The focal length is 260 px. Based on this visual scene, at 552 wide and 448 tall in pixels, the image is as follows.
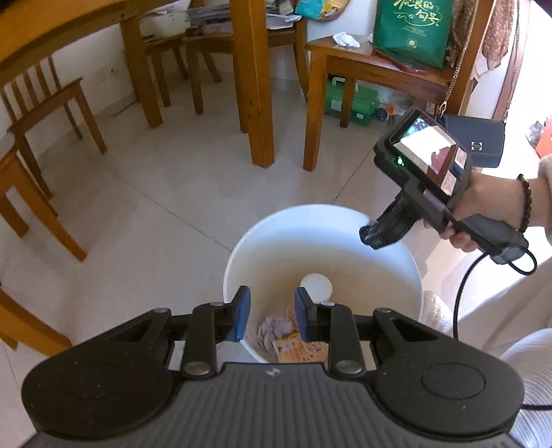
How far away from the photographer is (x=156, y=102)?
0.974m

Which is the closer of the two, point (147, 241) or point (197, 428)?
point (197, 428)

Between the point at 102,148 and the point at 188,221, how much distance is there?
0.702 metres

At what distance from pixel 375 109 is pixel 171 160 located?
2.705ft

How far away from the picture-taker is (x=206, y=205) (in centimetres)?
70.3

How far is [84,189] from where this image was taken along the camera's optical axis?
0.802 m

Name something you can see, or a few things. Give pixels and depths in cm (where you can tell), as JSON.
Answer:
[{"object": "green box", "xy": [363, 102], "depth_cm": 88.0}, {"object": "white lid", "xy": [316, 287]}, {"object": "dark handbag", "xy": [483, 137]}, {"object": "bead bracelet", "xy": [526, 203]}, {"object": "white bin", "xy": [345, 255]}, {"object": "orange snack wrapper", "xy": [298, 349]}]

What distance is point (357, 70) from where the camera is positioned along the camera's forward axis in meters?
0.461

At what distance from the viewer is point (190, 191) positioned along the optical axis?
0.744 metres

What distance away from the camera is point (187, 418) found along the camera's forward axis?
4.0 centimetres

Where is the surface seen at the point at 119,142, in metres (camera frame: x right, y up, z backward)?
(-0.726, 0.411, -0.997)

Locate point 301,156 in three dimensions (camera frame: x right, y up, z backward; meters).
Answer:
(0.096, 0.244, -0.829)

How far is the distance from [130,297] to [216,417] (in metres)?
0.604

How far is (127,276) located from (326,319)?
0.615 meters

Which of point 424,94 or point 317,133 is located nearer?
point 424,94

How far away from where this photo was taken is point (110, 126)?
114.3cm

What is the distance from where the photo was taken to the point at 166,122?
1.065m

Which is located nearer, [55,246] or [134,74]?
[55,246]
